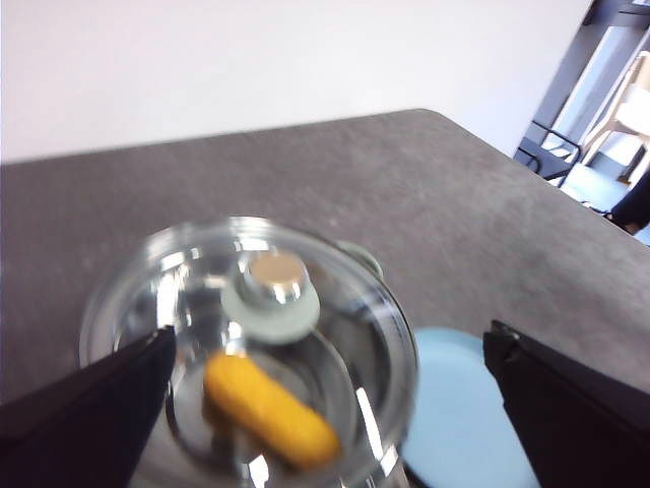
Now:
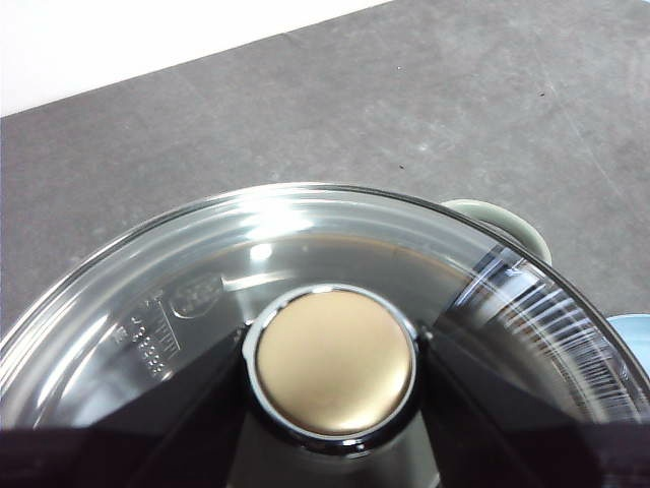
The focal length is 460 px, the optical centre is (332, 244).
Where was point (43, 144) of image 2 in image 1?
[59, 184]
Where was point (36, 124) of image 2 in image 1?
[53, 169]
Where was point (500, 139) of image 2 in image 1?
[383, 224]
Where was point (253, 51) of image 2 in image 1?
[220, 141]
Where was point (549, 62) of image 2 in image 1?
[423, 180]
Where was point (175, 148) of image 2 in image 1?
[160, 200]
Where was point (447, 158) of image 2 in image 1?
[348, 230]
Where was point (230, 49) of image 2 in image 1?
[203, 137]
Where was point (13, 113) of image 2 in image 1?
[34, 158]
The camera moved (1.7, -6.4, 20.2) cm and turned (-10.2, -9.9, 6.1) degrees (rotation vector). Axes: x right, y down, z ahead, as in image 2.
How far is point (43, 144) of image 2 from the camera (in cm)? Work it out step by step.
Match in image 1: (59, 184)
Lens distortion: small
Corrected for the turn = (59, 184) rotated by (10.2, 9.9, -6.1) degrees = (142, 131)
Shift in x = 142 - 43 = 99 px
Pixels from centre = 142 - 332 = -190 px
Depth = (focal length * move right - pixels from centre * move ahead) / shift = (460 * 1.7 - (-190) * 20.2) / 99 = (782 - (-3838)) / 99 = 4620 / 99 = 46.7 cm
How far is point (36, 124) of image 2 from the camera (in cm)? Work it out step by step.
Match in image 1: (53, 169)
Lens distortion: small
Corrected for the turn = (53, 169) rotated by (10.2, 9.9, -6.1) degrees = (134, 117)
Shift in x = 134 - 36 = 98 px
Pixels from centre = 134 - 332 = -198 px
Depth = (focal length * move right - pixels from centre * move ahead) / shift = (460 * 1.7 - (-198) * 20.2) / 98 = (782 - (-3999.6)) / 98 = 4781.6 / 98 = 48.8 cm
